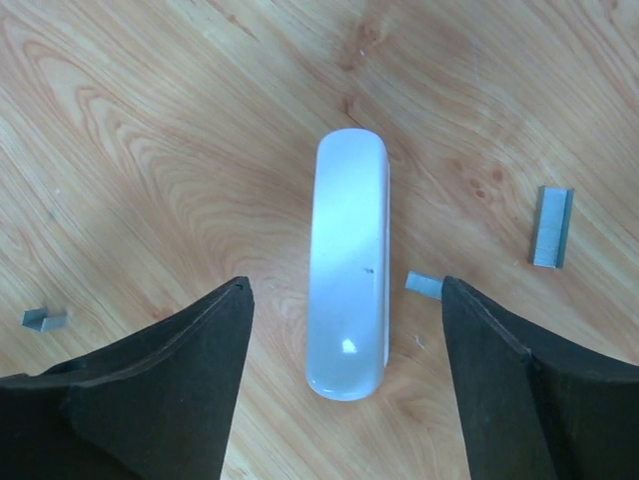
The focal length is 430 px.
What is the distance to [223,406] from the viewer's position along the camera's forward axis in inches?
4.57

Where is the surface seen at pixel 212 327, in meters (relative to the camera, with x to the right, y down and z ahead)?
(-0.026, 0.022, 0.108)

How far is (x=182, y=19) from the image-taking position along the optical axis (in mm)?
226

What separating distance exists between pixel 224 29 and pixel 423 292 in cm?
16.5

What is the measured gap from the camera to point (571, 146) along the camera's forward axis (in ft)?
0.611

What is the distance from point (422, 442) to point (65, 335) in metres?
0.193

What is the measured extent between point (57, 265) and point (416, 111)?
205 millimetres

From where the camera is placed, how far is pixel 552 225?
18.5cm

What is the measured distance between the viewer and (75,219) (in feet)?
0.775

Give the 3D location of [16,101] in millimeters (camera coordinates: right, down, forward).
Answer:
(-167, -76, 245)

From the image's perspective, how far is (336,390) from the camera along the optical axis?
0.499ft

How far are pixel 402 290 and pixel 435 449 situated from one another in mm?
75

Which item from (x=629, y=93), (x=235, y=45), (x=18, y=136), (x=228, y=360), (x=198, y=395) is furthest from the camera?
(x=18, y=136)

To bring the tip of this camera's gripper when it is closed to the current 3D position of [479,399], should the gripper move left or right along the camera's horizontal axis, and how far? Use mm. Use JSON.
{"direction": "right", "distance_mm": 35}

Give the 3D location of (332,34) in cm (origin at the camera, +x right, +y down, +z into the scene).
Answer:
(0.7, -10.1, 21.0)

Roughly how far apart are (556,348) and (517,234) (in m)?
0.121

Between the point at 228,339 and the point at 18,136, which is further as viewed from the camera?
the point at 18,136

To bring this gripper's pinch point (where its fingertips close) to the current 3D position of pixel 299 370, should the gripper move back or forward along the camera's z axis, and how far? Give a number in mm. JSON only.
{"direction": "forward", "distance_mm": 61}

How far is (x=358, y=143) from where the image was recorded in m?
0.168

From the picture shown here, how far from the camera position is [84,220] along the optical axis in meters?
0.235

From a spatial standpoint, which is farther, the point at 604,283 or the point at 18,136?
the point at 18,136

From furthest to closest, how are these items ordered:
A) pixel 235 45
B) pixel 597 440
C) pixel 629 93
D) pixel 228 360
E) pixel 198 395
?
pixel 235 45 → pixel 629 93 → pixel 228 360 → pixel 198 395 → pixel 597 440

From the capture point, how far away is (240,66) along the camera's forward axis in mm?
219

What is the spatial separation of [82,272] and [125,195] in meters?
0.047

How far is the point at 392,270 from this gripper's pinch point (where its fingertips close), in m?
0.061

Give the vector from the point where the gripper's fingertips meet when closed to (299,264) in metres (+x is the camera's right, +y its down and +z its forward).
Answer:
(-0.013, -0.005, 0.062)

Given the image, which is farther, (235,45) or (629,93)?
(235,45)
